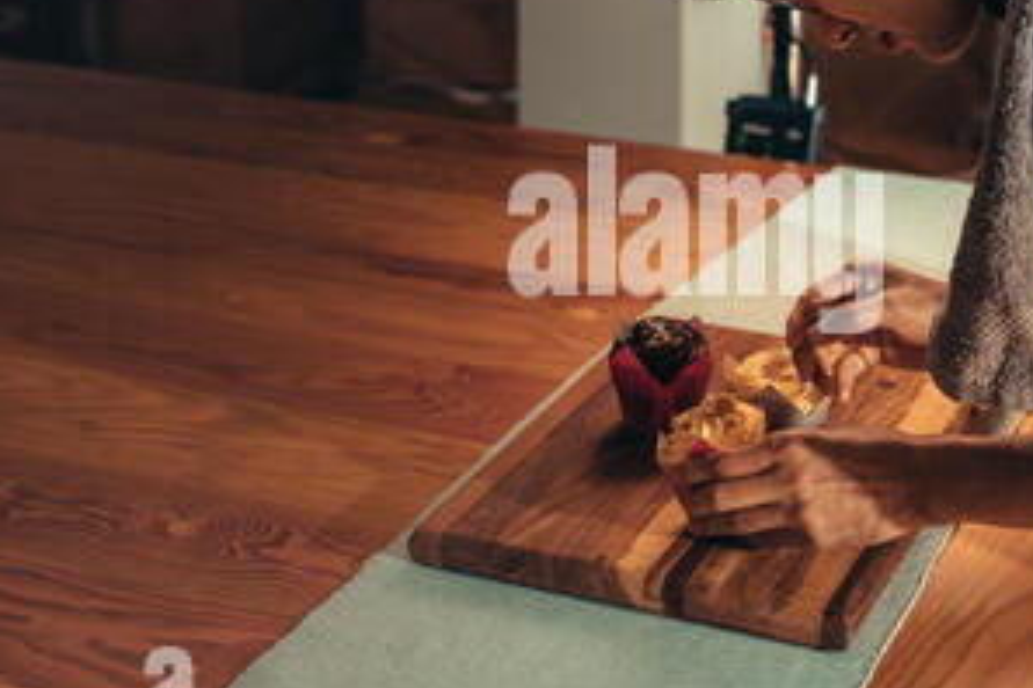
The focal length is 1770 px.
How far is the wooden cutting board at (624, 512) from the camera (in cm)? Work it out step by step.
Endpoints: (488, 454), (914, 544)
Physical size ~ 28.5 cm
Apparent size = sqrt((914 - 488)**2 + (544 - 454)**2) = 435 px
Depth = focal length * physical size / apparent size = 1770 * 28.5 / 435 = 116.0 cm
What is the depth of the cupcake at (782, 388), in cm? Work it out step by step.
Endpoints: (746, 354), (802, 426)
Physical size ~ 6.7 cm
Apparent size = sqrt((802 - 746)**2 + (426 - 354)**2) = 91 px
Depth = focal length * physical size / apparent size = 1770 * 6.7 / 91 = 130.3 cm
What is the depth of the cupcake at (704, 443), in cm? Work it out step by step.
Endpoints: (661, 471), (755, 403)
Physical size ~ 8.1 cm
Apparent size = sqrt((755 - 661)**2 + (471 - 403)**2) = 116 px
Depth = focal length * physical size / apparent size = 1770 * 8.1 / 116 = 123.6 cm
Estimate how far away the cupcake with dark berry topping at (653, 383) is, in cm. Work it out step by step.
Endpoints: (656, 315), (656, 437)
Physical size ~ 9.0 cm
Apparent size = 437 - 315 = 122 px
Depth = focal length * physical size / apparent size = 1770 * 9.0 / 122 = 130.6 cm
